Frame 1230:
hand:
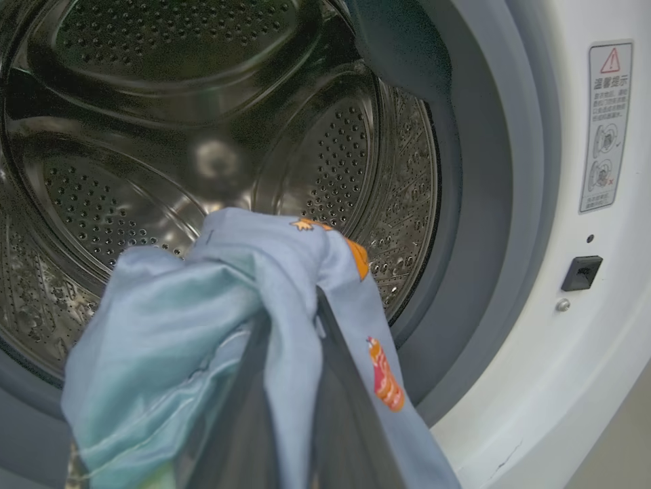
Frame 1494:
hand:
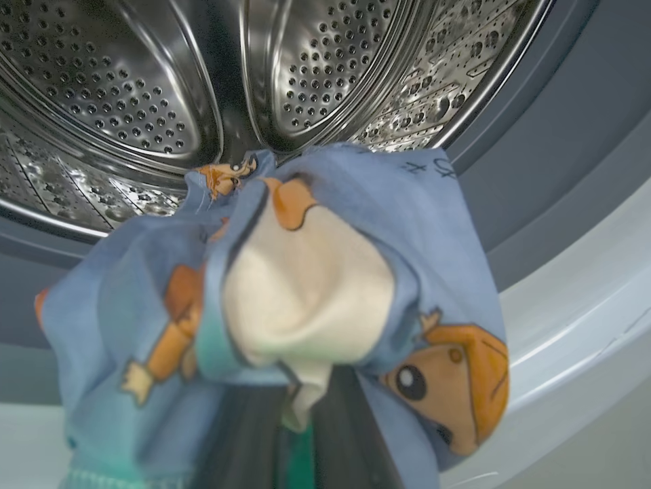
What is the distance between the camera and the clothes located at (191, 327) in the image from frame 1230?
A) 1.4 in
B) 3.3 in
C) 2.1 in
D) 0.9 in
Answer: B
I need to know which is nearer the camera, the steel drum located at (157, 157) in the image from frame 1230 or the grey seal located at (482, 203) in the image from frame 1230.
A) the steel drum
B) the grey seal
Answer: B
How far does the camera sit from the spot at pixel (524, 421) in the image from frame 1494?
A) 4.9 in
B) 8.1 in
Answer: B
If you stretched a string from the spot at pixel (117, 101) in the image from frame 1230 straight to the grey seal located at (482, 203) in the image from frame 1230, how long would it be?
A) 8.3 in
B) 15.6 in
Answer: B
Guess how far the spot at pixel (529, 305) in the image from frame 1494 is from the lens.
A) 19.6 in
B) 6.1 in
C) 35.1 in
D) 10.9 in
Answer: B
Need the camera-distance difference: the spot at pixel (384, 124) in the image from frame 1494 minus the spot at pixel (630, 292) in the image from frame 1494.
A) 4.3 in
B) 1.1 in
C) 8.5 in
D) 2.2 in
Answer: C
